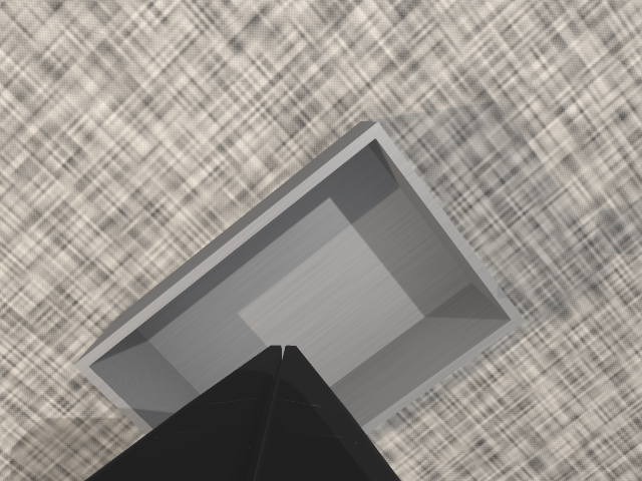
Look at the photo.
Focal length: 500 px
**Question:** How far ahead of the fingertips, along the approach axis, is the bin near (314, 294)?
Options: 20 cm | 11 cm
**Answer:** 11 cm

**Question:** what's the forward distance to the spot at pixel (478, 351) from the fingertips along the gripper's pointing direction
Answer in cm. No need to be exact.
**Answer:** 7 cm

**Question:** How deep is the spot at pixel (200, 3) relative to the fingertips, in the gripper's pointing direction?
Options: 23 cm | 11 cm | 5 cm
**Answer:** 11 cm

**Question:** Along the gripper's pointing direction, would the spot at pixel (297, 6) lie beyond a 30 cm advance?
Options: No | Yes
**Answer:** No

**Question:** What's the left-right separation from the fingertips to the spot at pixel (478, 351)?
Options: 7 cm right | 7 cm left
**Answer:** 7 cm right

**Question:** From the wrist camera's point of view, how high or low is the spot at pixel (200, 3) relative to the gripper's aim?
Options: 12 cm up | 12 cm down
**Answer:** 12 cm up

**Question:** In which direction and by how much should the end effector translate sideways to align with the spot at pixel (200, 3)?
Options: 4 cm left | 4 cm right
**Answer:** 4 cm left

